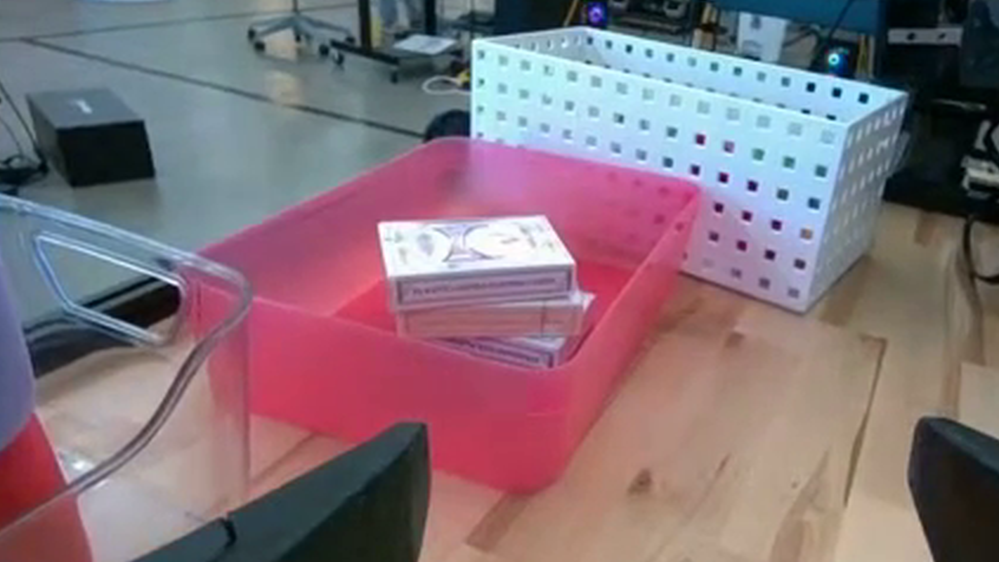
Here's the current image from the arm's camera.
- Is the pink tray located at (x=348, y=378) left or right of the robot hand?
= left
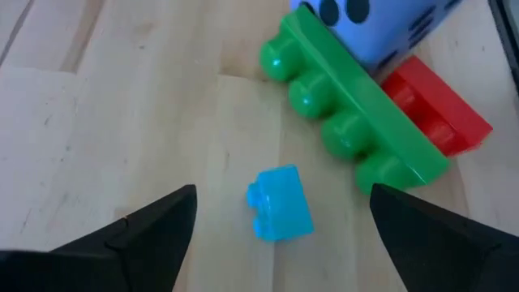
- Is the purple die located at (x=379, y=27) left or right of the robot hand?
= right
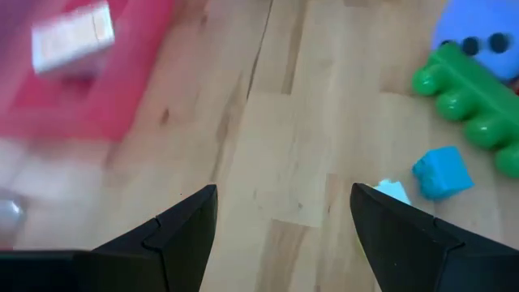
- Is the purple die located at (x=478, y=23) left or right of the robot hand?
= right
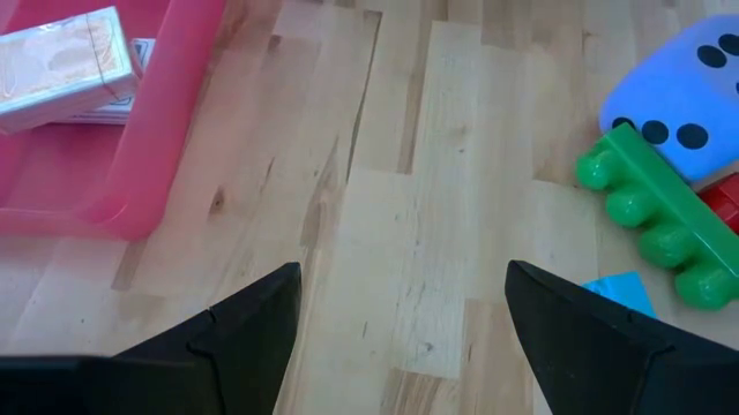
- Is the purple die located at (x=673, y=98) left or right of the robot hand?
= right
